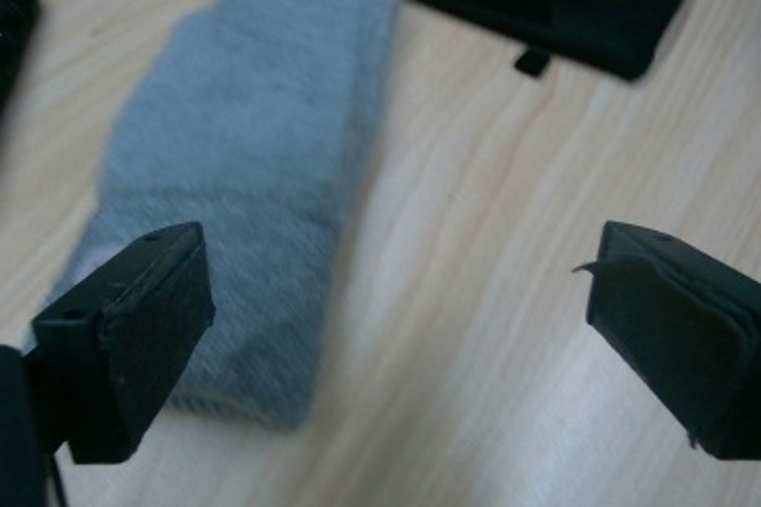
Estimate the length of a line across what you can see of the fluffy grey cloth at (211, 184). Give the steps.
Real size ~ 9.6 cm
Edges: (104, 159), (344, 217)
Size in pixels = sqrt((344 - 104)**2 + (217 - 159)**2) = 247 px
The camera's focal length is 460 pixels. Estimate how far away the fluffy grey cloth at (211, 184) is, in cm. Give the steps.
Depth = focal length * real size / size in pixels = 460 * 9.6 / 247 = 17.9 cm
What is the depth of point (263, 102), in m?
0.183
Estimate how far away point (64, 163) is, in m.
0.181
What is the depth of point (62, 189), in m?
0.176
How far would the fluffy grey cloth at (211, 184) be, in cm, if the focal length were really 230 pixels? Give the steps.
Depth = focal length * real size / size in pixels = 230 * 9.6 / 247 = 8.9 cm
